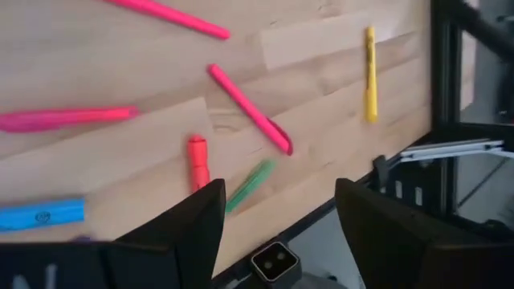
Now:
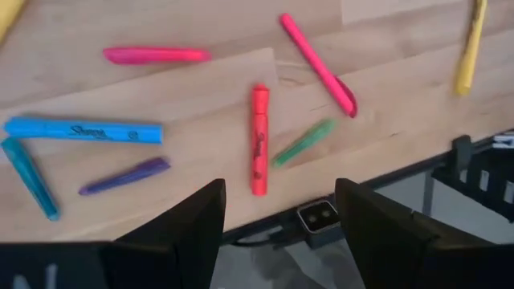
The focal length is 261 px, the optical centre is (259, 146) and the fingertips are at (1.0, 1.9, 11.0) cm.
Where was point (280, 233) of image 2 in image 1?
[239, 286]
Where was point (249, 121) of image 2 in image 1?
[188, 175]
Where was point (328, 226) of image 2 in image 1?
[286, 270]
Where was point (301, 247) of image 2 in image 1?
out of view
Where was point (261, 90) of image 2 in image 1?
[198, 141]
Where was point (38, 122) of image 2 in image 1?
out of view
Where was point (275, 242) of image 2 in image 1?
out of view
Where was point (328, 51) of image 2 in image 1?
[258, 96]
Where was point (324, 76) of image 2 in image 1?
[258, 120]
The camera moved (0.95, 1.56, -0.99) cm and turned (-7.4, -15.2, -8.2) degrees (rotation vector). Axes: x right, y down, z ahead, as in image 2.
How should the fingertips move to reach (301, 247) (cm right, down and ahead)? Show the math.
Match in image 1: out of view, so can't triangulate
Depth by eye ≈ 30.8 cm
Right of the camera = (x - centre x) * depth / focal length = (301 - 259) * 30.8 / 261 = 5.0 cm
Down from the camera = (y - centre y) * depth / focal length = (247 - 146) * 30.8 / 261 = 11.9 cm
From the fingertips = (right, down, depth) - fingertips = (5.0, 11.9, 30.8) - (1.0, 1.9, 11.0) = (4.0, 10.0, 19.8) cm
If I closed now, would that point be between the fingertips? no
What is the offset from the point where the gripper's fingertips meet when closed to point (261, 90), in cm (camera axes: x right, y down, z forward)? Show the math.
Match in image 1: (198, 141)
Lens distortion: small
With the camera's turn undone = (198, 141) rotated by (7.4, 15.2, 8.2) degrees = (272, 104)
Disparity in y = 104 - 90 = 14 px
Pixels from centre = 104 - 146 = -42 px
Depth = (focal length * move down - pixels from centre * move ahead) / disparity = (261 * 1.56 - (-42) * (-0.99)) / 14 = (407.16 - 41.58) / 14 = 365.58 / 14 = 26.1 cm
Right of the camera = (x - centre x) * depth / focal length = (261 - 259) * 26.1 / 261 = 0.2 cm
Down from the camera = (y - centre y) * depth / focal length = (90 - 146) * 26.1 / 261 = -5.6 cm
From the fingertips = (right, down, depth) - fingertips = (0.2, -5.6, 26.1) - (1.0, 1.9, 11.0) = (-0.8, -7.5, 15.1) cm
If I closed now, would that point be between the fingertips? no
